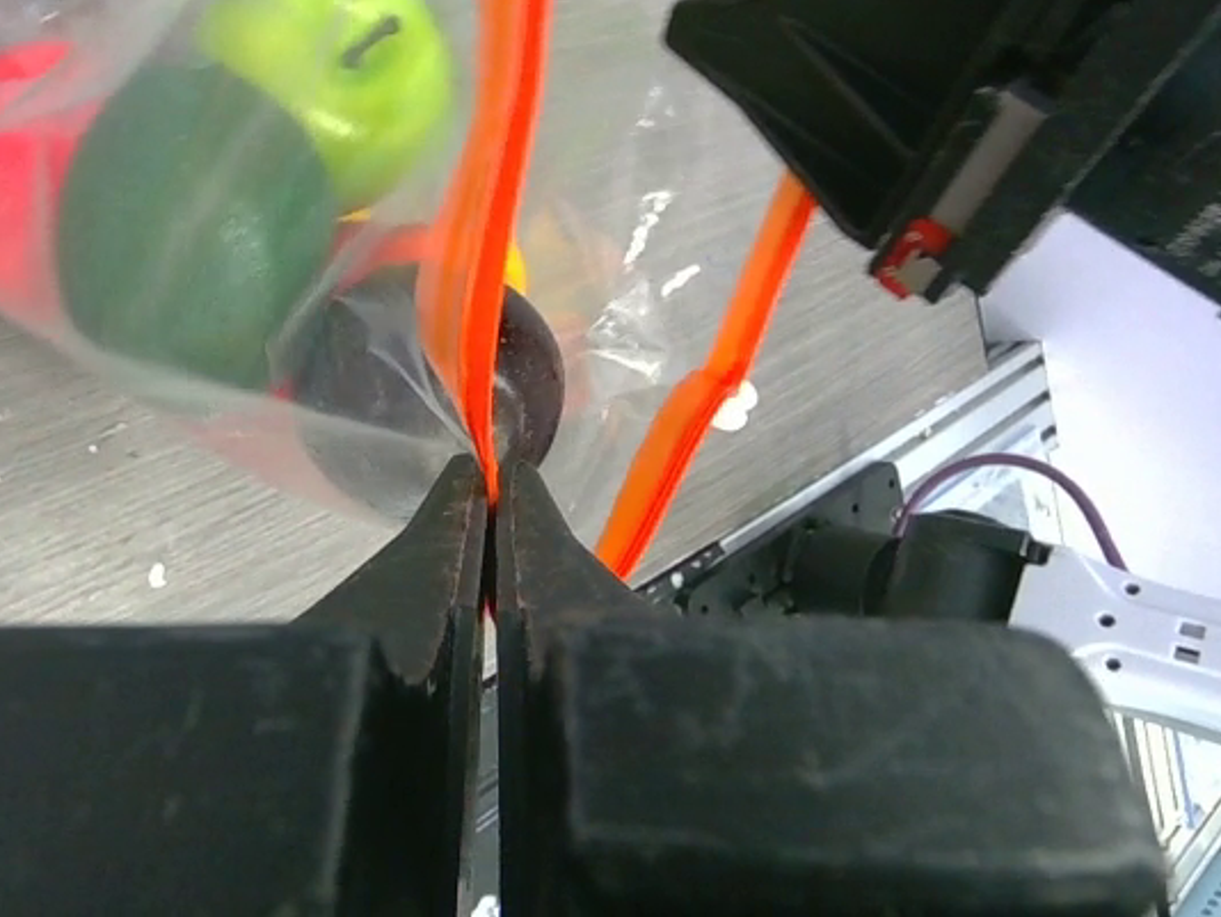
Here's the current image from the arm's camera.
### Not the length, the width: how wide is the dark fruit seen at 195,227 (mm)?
Somewhere near 97 mm.

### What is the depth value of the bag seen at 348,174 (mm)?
Its depth is about 360 mm.

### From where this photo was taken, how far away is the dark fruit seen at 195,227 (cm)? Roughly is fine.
About 34 cm.

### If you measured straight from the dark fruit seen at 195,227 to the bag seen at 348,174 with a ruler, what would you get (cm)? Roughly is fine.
The distance is about 6 cm.

